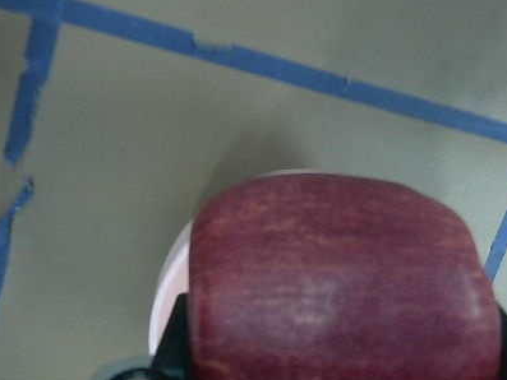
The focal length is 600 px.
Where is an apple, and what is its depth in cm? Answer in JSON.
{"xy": [345, 315], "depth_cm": 11.8}
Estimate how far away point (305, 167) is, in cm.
27.3
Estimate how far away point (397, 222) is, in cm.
13.1
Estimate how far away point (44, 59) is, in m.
0.226
